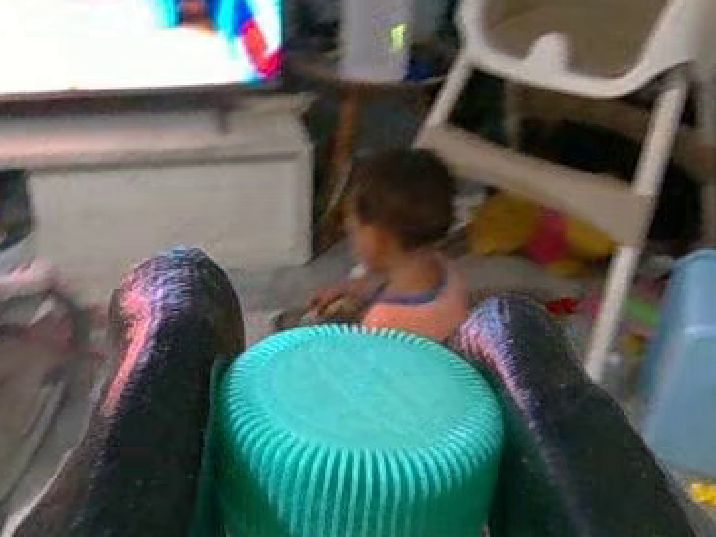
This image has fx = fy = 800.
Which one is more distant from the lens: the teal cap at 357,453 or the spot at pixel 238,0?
The spot at pixel 238,0.
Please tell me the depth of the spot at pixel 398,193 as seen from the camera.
Roughly 110.8 centimetres.
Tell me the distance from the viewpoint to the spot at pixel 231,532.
Roughly 7.3 centimetres.
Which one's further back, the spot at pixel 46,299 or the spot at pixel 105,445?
The spot at pixel 46,299.
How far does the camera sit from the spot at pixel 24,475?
Roughly 110.4 centimetres.
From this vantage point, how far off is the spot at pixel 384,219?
Roughly 111.1 centimetres.
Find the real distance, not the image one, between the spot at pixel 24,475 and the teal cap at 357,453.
Roughly 117.8 centimetres.
